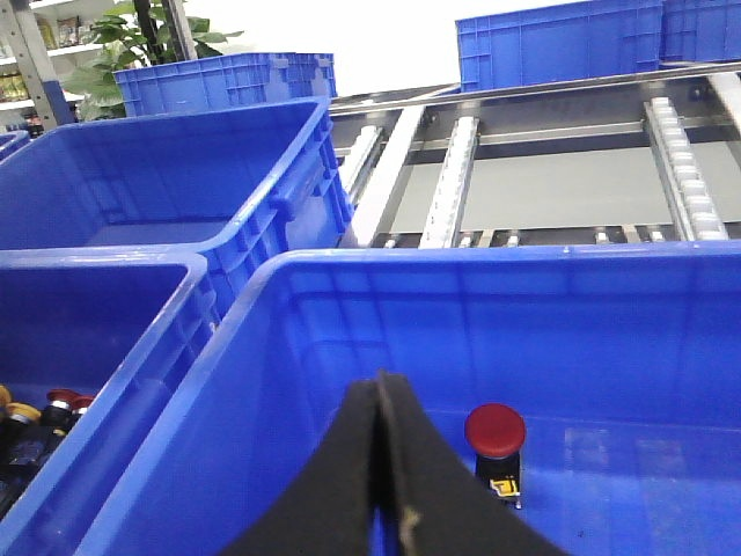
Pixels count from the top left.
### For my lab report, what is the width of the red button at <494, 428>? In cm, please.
Best guess: 3.6 centimeters.

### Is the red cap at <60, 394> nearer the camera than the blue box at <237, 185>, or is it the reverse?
The red cap is closest.

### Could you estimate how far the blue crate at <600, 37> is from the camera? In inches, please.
The blue crate at <600, 37> sits about 43.3 inches away.

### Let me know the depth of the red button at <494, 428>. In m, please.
Around 0.357 meters.

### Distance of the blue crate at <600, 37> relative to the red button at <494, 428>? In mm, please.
I'd say 985 millimeters.

